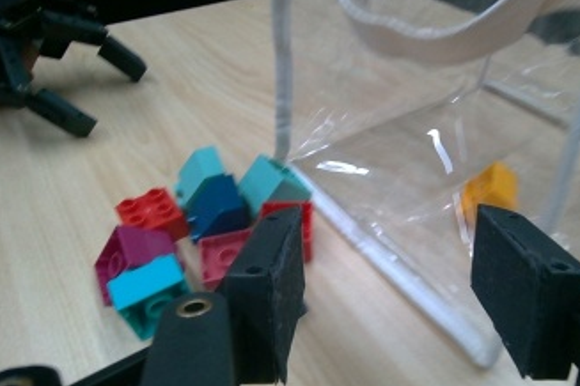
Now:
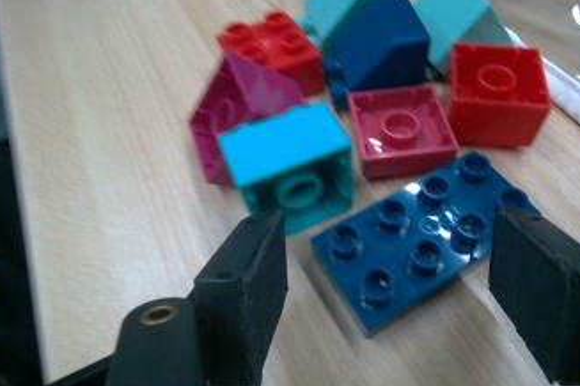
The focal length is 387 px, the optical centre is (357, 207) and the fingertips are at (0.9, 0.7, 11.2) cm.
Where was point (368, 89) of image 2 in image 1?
[210, 235]
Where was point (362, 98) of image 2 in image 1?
[207, 241]
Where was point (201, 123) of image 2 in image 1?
[103, 266]
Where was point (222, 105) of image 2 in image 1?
[114, 257]
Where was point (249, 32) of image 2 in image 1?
[135, 204]
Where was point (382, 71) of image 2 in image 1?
[218, 224]
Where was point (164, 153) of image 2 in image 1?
[77, 287]
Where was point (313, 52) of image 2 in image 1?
[176, 213]
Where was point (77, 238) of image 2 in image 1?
[12, 353]
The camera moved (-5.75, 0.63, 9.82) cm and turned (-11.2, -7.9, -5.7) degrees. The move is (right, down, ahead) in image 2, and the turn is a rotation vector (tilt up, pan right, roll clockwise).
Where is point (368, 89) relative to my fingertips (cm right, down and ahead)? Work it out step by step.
Match in image 1: (210, 235)
Lens distortion: small
With the camera's turn undone = (210, 235) rotated by (11.2, 7.9, 5.7) degrees = (269, 148)
Shift in x = 269 − 368 = -99 px
Pixels from centre = 269 − 357 = -88 px
Depth = (focal length × move right − pixels from centre × move ahead) / shift = (387 × (-5.75) − (-88) × 9.82) / (-99) = (-2225.25 − (-864.16)) / (-99) = -1361.09 / (-99) = 13.7 cm
Right of the camera = (x − centre x) × depth / focal length = (368 − 357) × 13.7 / 387 = 0.4 cm
Down from the camera = (y − centre y) × depth / focal length = (89 − 207) × 13.7 / 387 = -4.2 cm
Offset = (right, down, depth) − fingertips = (0.4, -4.2, 13.7) − (0.9, 0.7, 11.2) = (-0.5, -4.9, 2.5) cm
Between the fingers? no
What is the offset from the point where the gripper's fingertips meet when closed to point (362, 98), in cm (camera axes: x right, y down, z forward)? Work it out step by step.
Match in image 1: (207, 241)
Lens distortion: small
With the camera's turn undone = (207, 241) rotated by (11.2, 7.9, 5.7) degrees = (266, 153)
Shift in x = 266 − 362 = -96 px
Pixels from centre = 266 − 357 = -91 px
Depth = (focal length × move right − pixels from centre × move ahead) / shift = (387 × (-5.75) − (-91) × 9.82) / (-96) = (-2225.25 − (-893.62)) / (-96) = -1331.63 / (-96) = 13.9 cm
Right of the camera = (x − centre x) × depth / focal length = (362 − 357) × 13.9 / 387 = 0.2 cm
Down from the camera = (y − centre y) × depth / focal length = (98 − 207) × 13.9 / 387 = -3.9 cm
Offset = (right, down, depth) − fingertips = (0.2, -3.9, 13.9) − (0.9, 0.7, 11.2) = (-0.7, -4.6, 2.7) cm
Between the fingers? no
